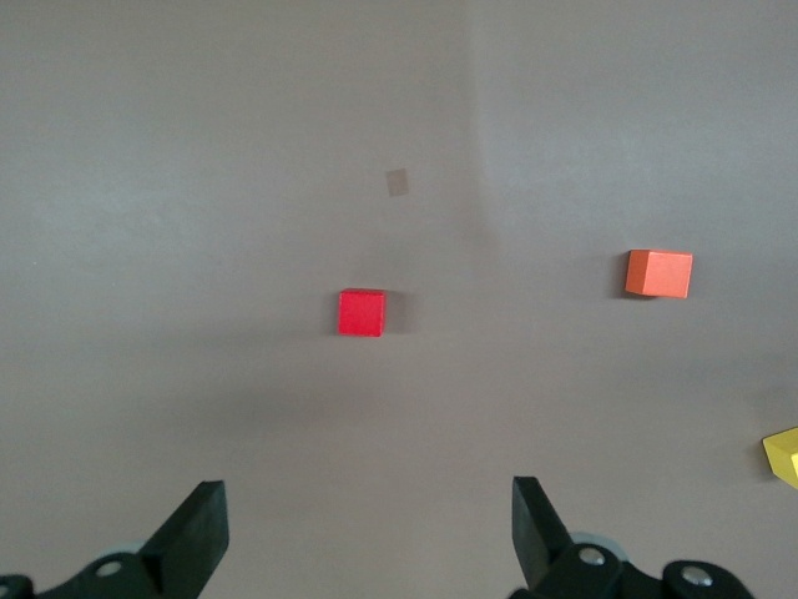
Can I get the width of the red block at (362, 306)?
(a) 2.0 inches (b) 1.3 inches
(a)
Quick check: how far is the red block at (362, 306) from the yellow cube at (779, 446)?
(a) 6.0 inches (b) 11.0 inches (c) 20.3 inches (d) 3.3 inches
(c)
